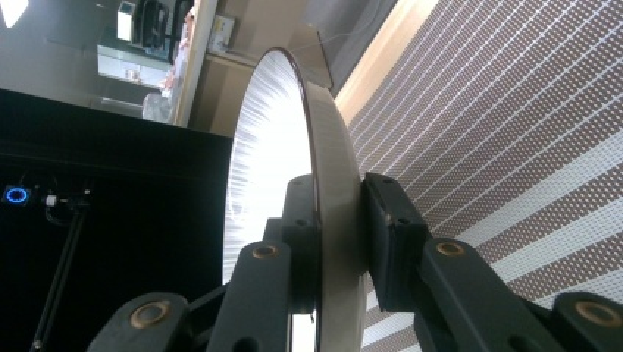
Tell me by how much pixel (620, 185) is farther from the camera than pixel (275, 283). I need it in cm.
6.5 cm
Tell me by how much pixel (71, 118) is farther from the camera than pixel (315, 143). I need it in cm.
111.5 cm
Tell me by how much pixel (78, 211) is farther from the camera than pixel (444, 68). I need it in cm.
104.2 cm
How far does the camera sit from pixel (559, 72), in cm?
15.0 cm
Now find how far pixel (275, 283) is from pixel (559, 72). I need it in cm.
16.9 cm
